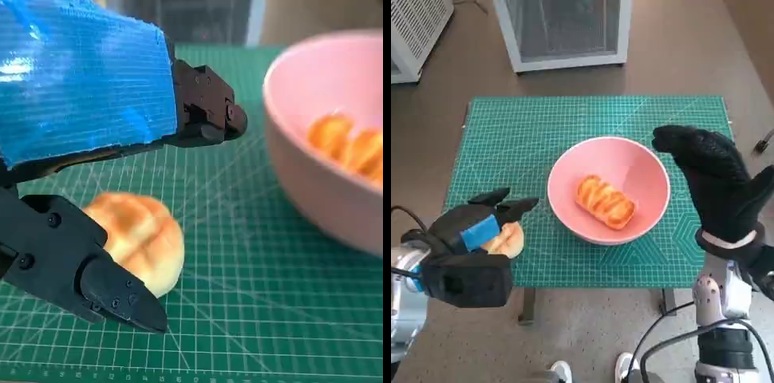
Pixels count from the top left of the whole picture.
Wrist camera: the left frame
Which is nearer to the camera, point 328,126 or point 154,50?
point 154,50

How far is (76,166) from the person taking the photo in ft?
0.945

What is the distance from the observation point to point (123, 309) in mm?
96

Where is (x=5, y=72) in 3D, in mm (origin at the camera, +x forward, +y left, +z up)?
(53, 32, 21)

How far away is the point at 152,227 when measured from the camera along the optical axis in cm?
19.0

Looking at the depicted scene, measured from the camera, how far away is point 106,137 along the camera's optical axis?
6.9 cm

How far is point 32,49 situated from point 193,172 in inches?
9.17

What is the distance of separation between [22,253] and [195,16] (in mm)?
1390

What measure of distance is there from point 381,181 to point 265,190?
8.7cm

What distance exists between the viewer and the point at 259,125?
13.28 inches

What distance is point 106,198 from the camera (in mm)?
202

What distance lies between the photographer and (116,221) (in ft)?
0.615

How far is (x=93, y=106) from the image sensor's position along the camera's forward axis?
0.066 metres

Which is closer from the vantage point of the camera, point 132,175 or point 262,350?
point 262,350

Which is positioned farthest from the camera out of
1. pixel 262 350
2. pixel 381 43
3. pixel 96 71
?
pixel 381 43

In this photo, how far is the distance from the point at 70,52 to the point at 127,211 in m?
0.138

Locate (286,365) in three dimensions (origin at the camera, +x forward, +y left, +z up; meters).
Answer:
(0.182, -0.055, -0.101)
